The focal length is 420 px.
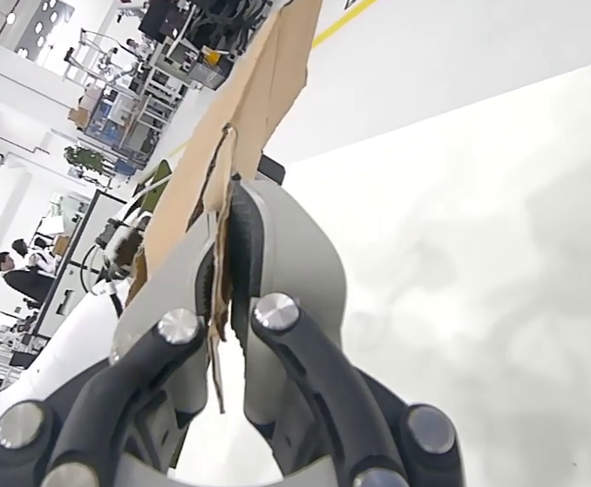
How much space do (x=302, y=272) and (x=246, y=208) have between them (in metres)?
0.027

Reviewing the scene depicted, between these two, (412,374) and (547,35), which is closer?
(412,374)

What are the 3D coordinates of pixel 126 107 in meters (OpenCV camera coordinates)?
(-2.208, -1.762, 5.004)

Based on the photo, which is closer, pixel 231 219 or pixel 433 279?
pixel 231 219

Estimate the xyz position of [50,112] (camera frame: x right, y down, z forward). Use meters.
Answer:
(-3.115, -1.651, 4.751)

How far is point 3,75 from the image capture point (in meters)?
4.379

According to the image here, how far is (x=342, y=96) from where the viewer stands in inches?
78.94

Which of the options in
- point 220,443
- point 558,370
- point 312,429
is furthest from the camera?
point 220,443

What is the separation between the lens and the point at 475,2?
1.458 meters

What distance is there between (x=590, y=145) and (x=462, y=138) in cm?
13.0

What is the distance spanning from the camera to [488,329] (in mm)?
353

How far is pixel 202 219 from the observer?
4.51 inches

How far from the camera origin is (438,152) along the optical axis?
18.41 inches

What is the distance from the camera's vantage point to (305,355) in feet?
0.260

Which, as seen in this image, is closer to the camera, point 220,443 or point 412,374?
point 412,374

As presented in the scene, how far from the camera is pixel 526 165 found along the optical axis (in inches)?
14.60

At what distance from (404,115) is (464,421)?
1.379 metres

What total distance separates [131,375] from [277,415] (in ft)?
0.113

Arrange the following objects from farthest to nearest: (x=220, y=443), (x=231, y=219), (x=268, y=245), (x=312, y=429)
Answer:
1. (x=220, y=443)
2. (x=231, y=219)
3. (x=268, y=245)
4. (x=312, y=429)

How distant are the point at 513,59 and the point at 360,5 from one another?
1235 millimetres

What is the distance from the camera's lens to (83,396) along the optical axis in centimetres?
6.9

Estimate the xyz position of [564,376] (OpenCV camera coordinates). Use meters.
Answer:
(0.178, 0.089, 0.297)

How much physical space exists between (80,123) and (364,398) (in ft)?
18.867
